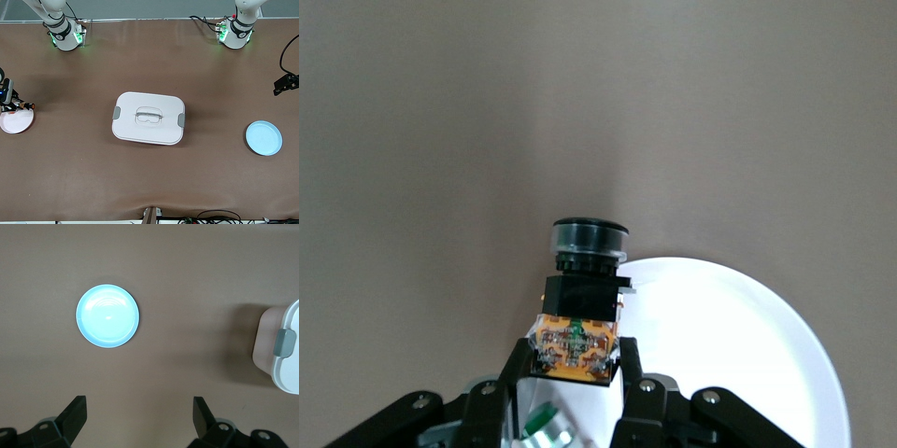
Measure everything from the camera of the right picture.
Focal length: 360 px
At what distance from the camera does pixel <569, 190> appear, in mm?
223 millimetres
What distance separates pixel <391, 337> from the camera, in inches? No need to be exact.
8 inches
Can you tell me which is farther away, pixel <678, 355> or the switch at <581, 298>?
Pixel <678, 355>
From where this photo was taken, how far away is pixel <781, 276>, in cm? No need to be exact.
22 centimetres
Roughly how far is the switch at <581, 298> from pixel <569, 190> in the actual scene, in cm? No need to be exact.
9 centimetres
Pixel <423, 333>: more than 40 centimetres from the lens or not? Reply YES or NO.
NO
